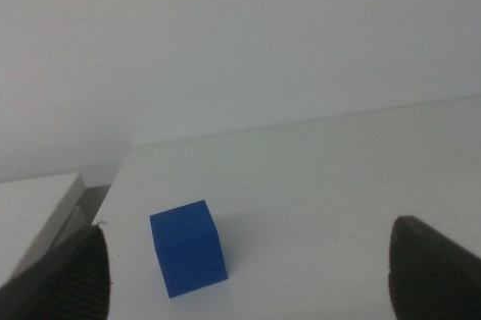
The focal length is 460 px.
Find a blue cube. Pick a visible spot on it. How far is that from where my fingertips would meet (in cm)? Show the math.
Where the fingertips would meet: pixel (253, 249), depth ≈ 11.9 cm
Blue cube: pixel (188, 247), depth ≈ 35.8 cm
Ahead = object depth - fingertip depth = 35.8 - 11.9 = 23.9 cm
Right of the fingertips ≈ -4.3 cm
Down from the fingertips ≈ 5.6 cm
Total distance = √(ahead² + right² + down²) = √(23.9² + (-4.3)² + 5.6²) = 24.9 cm
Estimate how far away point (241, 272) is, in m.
0.392
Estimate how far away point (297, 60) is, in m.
0.603
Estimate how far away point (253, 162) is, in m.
0.562
